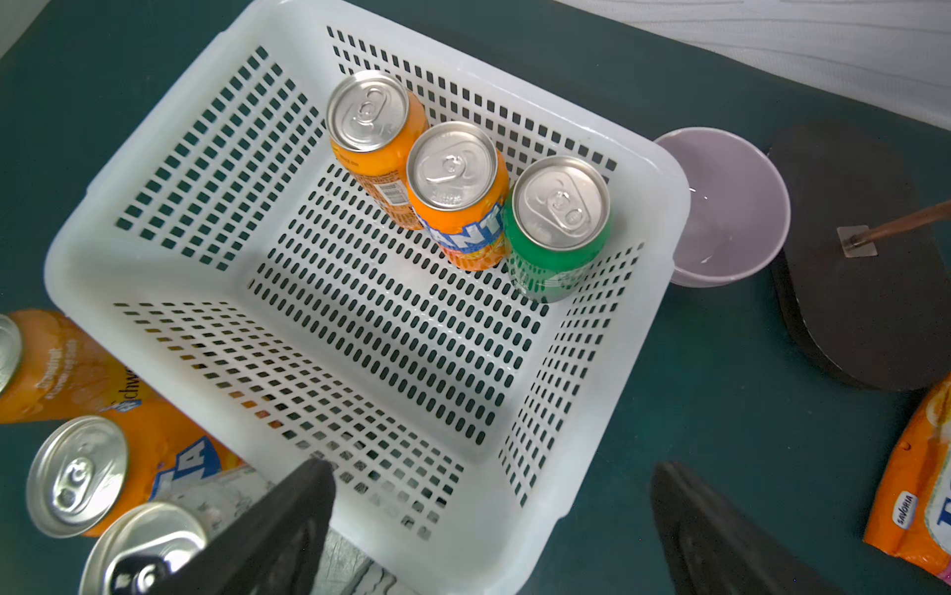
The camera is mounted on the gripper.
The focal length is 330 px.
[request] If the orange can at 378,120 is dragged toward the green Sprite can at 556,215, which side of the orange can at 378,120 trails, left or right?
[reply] Left
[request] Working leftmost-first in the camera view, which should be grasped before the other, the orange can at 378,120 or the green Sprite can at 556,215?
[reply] The orange can
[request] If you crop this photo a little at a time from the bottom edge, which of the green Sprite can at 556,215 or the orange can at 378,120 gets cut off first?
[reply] The green Sprite can
